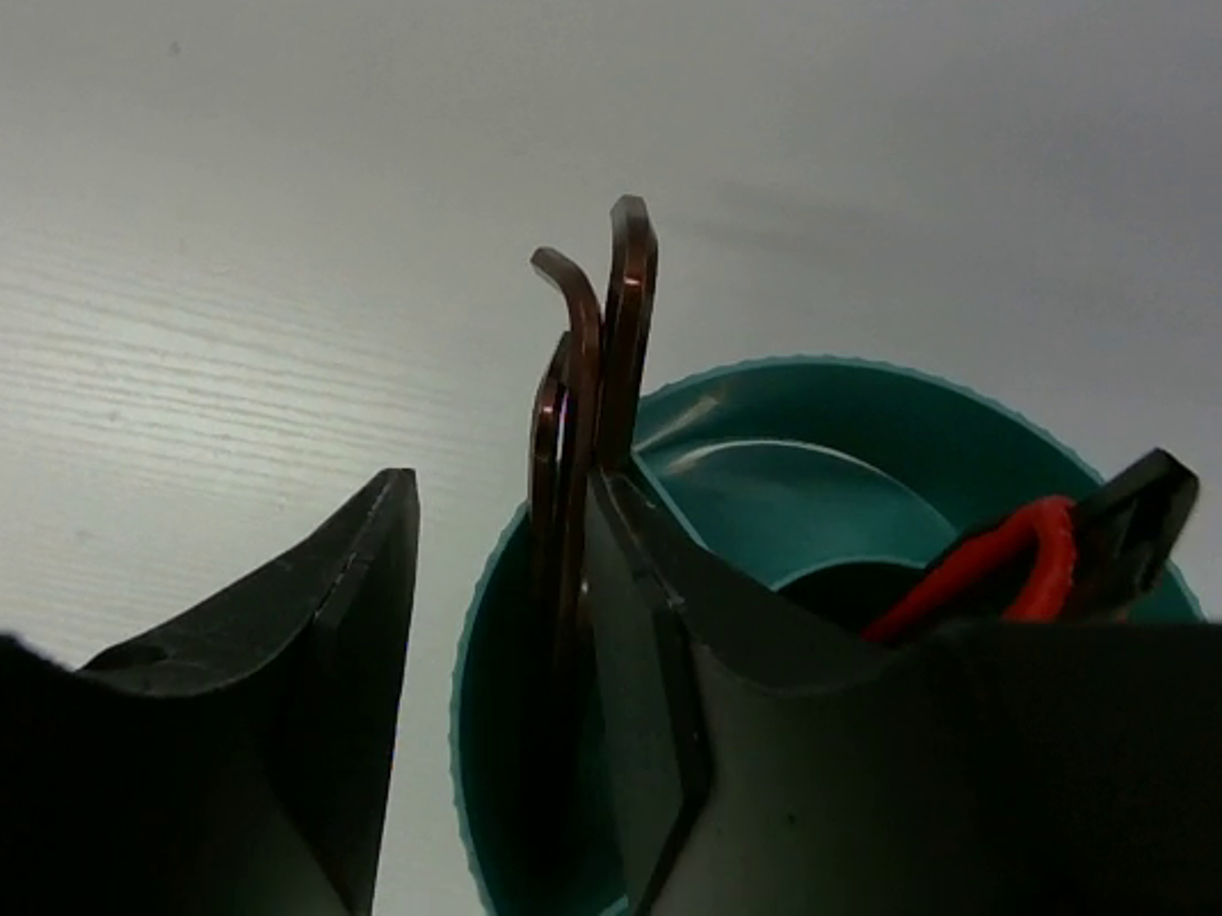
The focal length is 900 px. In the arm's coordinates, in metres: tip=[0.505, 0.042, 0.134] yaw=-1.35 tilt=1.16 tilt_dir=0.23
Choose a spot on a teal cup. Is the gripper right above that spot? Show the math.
Teal cup: pixel (780, 471)
Going straight down, the gripper lands at: (505, 520)
Offset right in the image ≈ 0.068 m
Offset up in the image ≈ 0.017 m
Image right, in the arm's axes = (cos(yaw), sin(yaw)) = (cos(-1.35), sin(-1.35)) = (0.219, -0.976)
Image up, in the arm's axes = (-sin(yaw), cos(yaw)) = (0.976, 0.219)
Move = offset right × image right + offset up × image up = 0.068 × (0.219, -0.976) + 0.017 × (0.976, 0.219) = (0.031, -0.063) m
New position = tip + move = (0.505, 0.042) + (0.031, -0.063) = (0.536, -0.021) m
Length of the move = √(0.031² + (-0.063)²) = 0.070 m
Lined up (within 0.02 m)? 0.070 ≥ 0.02, so no
